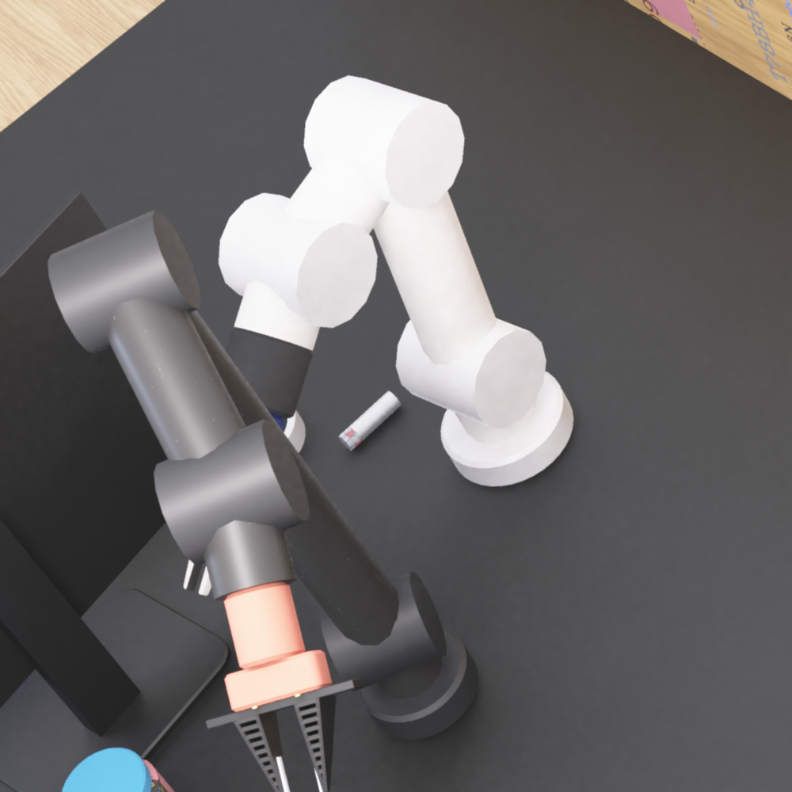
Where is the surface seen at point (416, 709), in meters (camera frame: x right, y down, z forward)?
(0.018, 0.265, 2.327)

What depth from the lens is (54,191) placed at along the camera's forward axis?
305.9cm

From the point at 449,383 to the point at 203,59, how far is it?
2.696 ft

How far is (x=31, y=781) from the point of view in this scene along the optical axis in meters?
2.486

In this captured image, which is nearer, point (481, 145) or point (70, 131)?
point (481, 145)

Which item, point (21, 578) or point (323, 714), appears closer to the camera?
point (323, 714)

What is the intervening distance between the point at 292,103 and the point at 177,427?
113.6 cm

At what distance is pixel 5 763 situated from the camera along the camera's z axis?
251.3cm

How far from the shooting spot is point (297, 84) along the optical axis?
3007 millimetres

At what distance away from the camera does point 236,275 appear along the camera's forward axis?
231.4 centimetres

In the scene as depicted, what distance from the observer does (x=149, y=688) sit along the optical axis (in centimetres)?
250.1

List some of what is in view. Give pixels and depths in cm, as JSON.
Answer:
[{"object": "battery", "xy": [370, 420], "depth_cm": 260.2}]

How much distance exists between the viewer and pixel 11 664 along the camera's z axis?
2419 mm

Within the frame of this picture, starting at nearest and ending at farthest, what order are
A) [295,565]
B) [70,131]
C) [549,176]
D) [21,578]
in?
1. [295,565]
2. [21,578]
3. [549,176]
4. [70,131]

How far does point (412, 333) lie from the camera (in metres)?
2.455

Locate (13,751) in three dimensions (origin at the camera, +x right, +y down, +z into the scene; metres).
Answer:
(-0.350, 0.325, 2.518)

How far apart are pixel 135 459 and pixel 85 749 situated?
0.886 feet

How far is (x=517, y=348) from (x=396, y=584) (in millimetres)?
261
